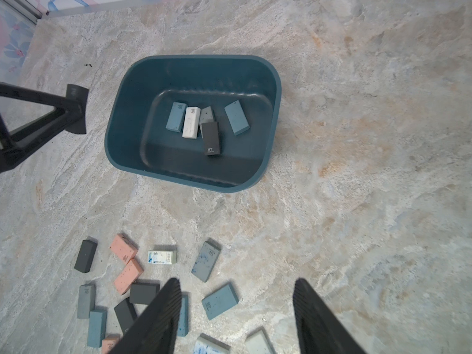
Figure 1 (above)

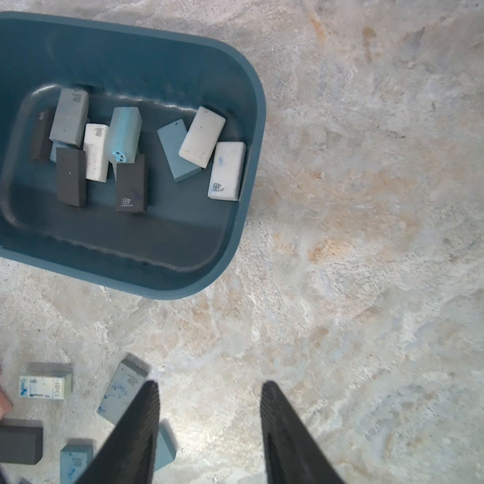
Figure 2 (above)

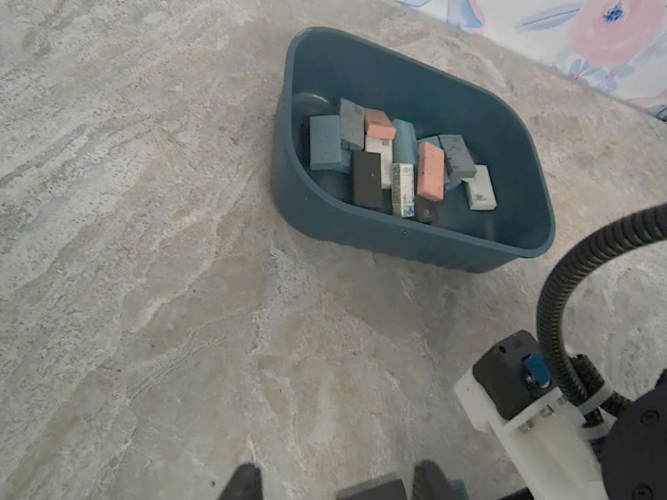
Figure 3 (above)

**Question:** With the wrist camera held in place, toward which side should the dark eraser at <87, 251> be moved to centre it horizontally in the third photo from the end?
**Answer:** right

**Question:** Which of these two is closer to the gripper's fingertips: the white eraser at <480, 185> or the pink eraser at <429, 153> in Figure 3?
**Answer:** the pink eraser

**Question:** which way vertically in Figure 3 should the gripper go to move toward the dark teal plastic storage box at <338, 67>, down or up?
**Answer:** up

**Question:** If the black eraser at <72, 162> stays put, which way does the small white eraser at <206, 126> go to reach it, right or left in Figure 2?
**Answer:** left

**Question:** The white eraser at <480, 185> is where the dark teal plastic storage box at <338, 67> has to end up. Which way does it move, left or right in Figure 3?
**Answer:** right

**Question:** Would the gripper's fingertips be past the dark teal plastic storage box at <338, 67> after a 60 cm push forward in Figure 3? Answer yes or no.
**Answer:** yes

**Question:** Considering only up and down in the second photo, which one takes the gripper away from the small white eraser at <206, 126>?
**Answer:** down

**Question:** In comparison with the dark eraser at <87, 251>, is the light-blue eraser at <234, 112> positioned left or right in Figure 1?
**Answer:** right

